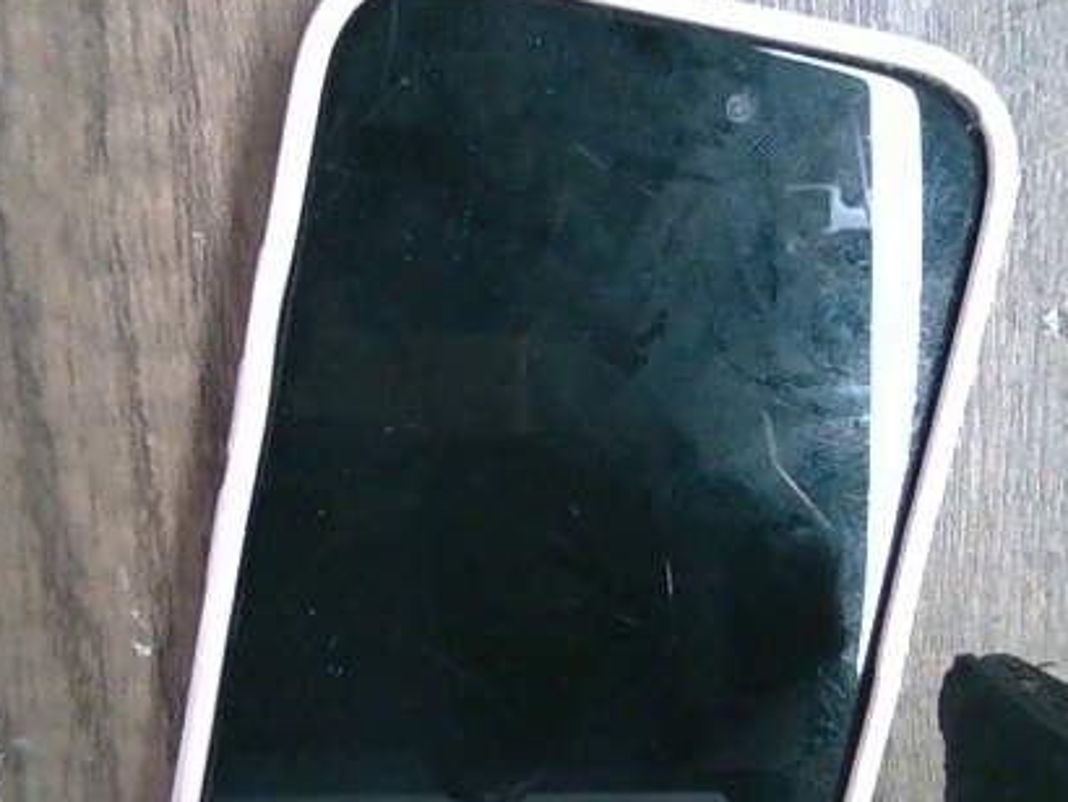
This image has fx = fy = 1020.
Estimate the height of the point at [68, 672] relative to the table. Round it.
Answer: approximately 0 cm
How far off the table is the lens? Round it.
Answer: approximately 12 cm
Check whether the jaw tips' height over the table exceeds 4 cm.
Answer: no
